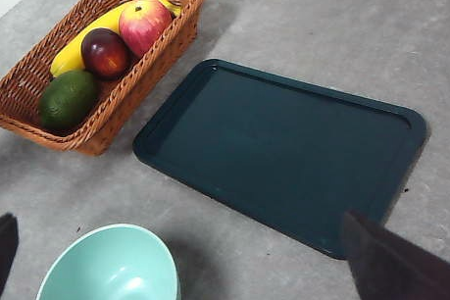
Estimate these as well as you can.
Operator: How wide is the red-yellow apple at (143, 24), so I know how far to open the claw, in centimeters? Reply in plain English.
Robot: The span of the red-yellow apple at (143, 24) from edge to edge is 6.6cm.
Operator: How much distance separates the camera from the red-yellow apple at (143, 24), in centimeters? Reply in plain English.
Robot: The red-yellow apple at (143, 24) appears at a camera distance of 53.9cm.
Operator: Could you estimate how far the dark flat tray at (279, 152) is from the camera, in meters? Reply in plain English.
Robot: The dark flat tray at (279, 152) has a depth from the camera of 0.436m.
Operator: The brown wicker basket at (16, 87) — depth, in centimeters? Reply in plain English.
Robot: The z-distance from the camera to the brown wicker basket at (16, 87) is 57.9cm.
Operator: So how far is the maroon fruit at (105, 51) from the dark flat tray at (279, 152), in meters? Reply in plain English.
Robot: In the real scene, the maroon fruit at (105, 51) and the dark flat tray at (279, 152) are separated by 0.248m, point to point.
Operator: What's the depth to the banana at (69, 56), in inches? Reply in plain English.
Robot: In this image, the depth of the banana at (69, 56) is roughly 22.8in.
